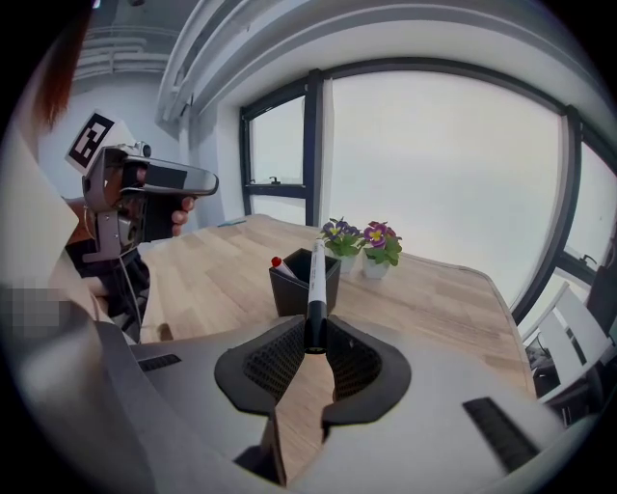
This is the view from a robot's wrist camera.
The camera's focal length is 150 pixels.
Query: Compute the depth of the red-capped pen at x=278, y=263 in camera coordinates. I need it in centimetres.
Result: The camera is 20.9 cm from the red-capped pen at x=278, y=263.
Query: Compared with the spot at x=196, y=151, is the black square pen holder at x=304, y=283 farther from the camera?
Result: no
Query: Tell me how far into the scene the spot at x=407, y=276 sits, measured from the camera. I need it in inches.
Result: I'd say 15.2 in.
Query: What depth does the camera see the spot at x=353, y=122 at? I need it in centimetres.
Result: Somewhere near 73.5 cm.
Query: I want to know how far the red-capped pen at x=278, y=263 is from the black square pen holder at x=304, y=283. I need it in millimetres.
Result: Around 50 mm, point to point.
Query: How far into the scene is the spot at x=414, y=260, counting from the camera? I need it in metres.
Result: That's 0.470 m.
